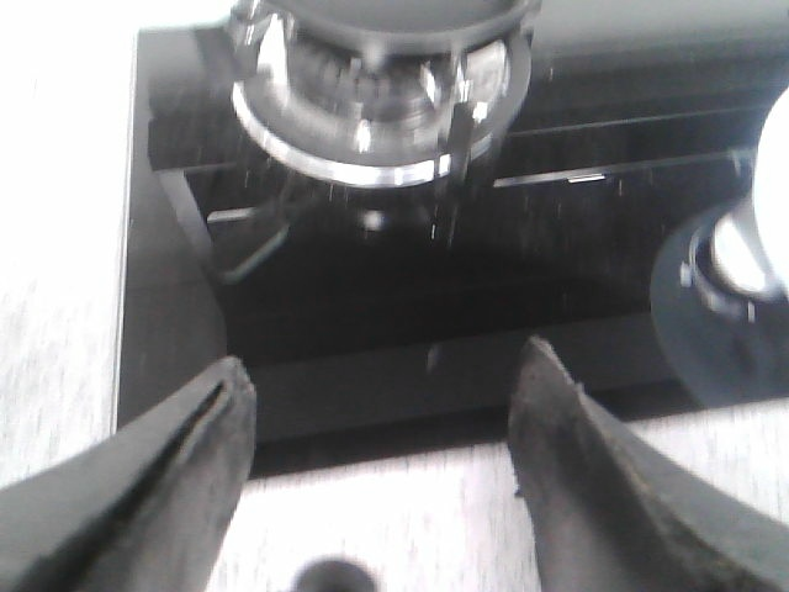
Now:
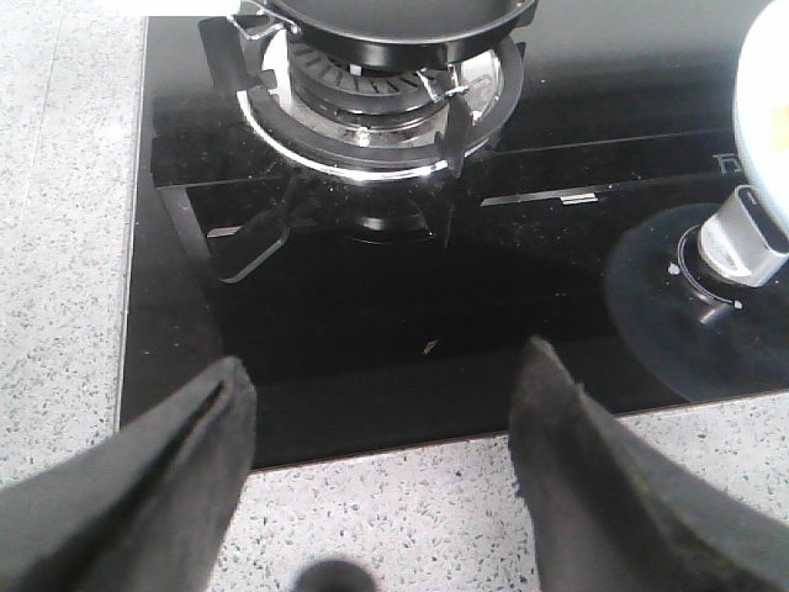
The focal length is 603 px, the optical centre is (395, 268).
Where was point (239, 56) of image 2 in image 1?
[234, 49]
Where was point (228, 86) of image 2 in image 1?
[223, 80]
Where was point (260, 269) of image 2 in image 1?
[260, 269]
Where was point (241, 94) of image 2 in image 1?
[237, 85]
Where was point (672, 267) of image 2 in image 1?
[682, 266]
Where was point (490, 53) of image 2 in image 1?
[497, 44]
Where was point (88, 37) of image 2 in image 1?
[80, 25]
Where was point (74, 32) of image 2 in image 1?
[66, 20]
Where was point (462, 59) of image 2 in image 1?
[468, 51]
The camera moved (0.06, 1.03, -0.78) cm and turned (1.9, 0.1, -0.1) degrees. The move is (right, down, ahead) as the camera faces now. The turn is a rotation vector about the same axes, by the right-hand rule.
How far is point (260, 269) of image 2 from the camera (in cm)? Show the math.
Same point in image 1: (260, 269)
Lens distortion: small
Corrected for the turn = (260, 269) rotated by (-1.9, -0.1, 0.1) degrees = (259, 289)
Disparity in y = 289 - 269 = 20 px
Pixels from centre = 289 - 268 = 21 px
Depth = (focal length · move down - pixels from centre · move ahead) / disparity = (603 · 1.03 - 21 · (-0.78)) / 20 = (621.09 - (-16.38)) / 20 = 637.47 / 20 = 31.9 cm
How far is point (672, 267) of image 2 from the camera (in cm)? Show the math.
Same point in image 1: (682, 266)
Lens distortion: small
Corrected for the turn = (682, 266) rotated by (-1.9, -0.1, 0.1) degrees = (681, 286)
Disparity in y = 286 - 267 = 19 px
Pixels from centre = 286 - 268 = 18 px
Depth = (focal length · move down - pixels from centre · move ahead) / disparity = (603 · 1.03 - 18 · (-0.78)) / 19 = (621.09 - (-14.04)) / 19 = 635.13 / 19 = 33.4 cm
